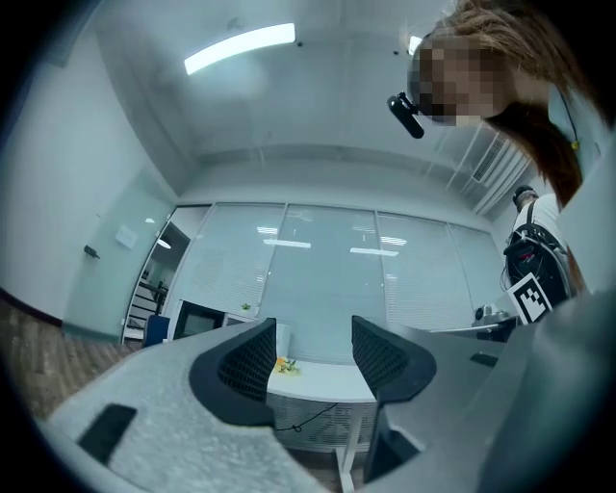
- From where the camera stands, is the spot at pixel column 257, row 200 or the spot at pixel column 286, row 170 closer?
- The spot at pixel column 257, row 200.
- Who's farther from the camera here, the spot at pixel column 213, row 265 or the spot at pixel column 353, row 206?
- The spot at pixel column 353, row 206.
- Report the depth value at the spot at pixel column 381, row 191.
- Approx. 1.78m.
